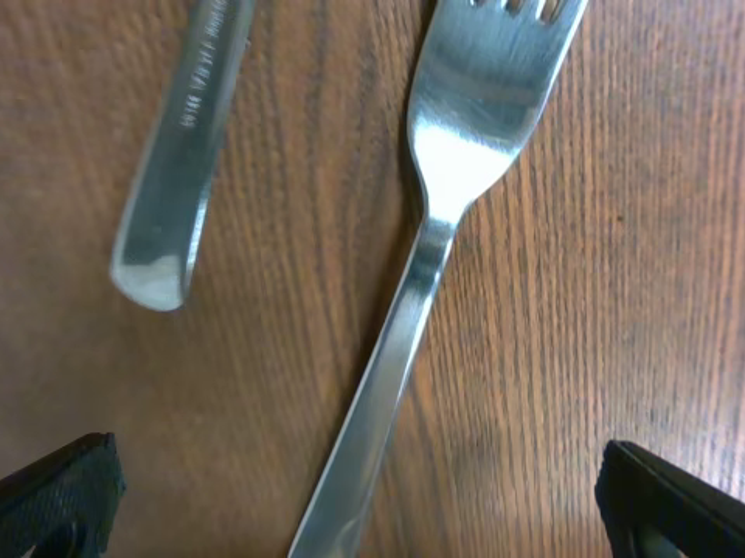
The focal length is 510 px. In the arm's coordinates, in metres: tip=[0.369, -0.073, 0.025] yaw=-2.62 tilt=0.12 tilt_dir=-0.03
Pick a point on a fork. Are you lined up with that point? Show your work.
Fork: at (495, 45)
Going straight down, the gripper lands at: (369, 372)
Error right in the image ~ 0.024 m
Error up in the image ~ 0.074 m
Image right, in the arm's axes = (cos(yaw), sin(yaw)) = (cos(-2.62), sin(-2.62)) = (-0.867, -0.498)
Image up, in the arm's axes = (-sin(yaw), cos(yaw)) = (0.498, -0.867)
Move = error right * image right + error up * image up = 0.024 * (-0.867, -0.498) + 0.074 * (0.498, -0.867) = (0.016, -0.076) m
Target = tip + move = (0.369, -0.073) + (0.016, -0.076) = (0.385, -0.149) m
Distance to move = sqrt(0.016**2 + (-0.076)**2) = 0.078 m
Lined up (within 0.02 m)? 0.078 >= 0.02, so no
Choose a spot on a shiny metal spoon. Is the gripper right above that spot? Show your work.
Shiny metal spoon: at (162, 225)
Going straight down, the gripper lands at: (369, 372)
Error right in the image ~ -0.047 m
Error up in the image ~ 0.036 m
Image right, in the arm's axes = (cos(yaw), sin(yaw)) = (cos(-2.62), sin(-2.62)) = (-0.867, -0.498)
Image up, in the arm's axes = (-sin(yaw), cos(yaw)) = (0.498, -0.867)
Move = error right * image right + error up * image up = -0.047 * (-0.867, -0.498) + 0.036 * (0.498, -0.867) = (0.059, -0.008) m
Target = tip + move = (0.369, -0.073) + (0.059, -0.008) = (0.428, -0.081) m
Distance to move = sqrt(0.059**2 + (-0.008)**2) = 0.060 m
Lined up (within 0.02 m)? 0.060 >= 0.02, so no
